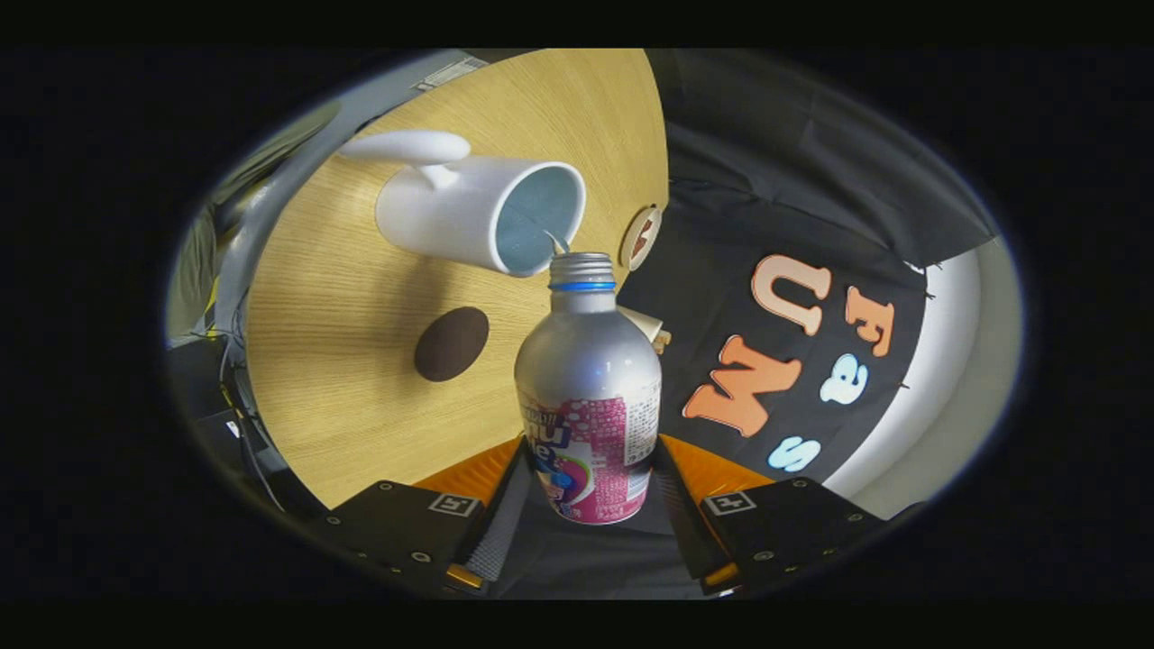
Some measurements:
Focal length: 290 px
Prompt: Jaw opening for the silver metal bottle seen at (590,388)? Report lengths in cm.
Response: about 6.1 cm

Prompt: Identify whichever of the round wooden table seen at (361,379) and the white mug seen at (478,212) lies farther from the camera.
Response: the round wooden table

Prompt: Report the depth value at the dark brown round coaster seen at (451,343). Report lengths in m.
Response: about 0.260 m

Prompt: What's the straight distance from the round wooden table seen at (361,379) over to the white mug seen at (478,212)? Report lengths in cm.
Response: about 16.6 cm

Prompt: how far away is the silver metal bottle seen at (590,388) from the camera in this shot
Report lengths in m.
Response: about 0.107 m

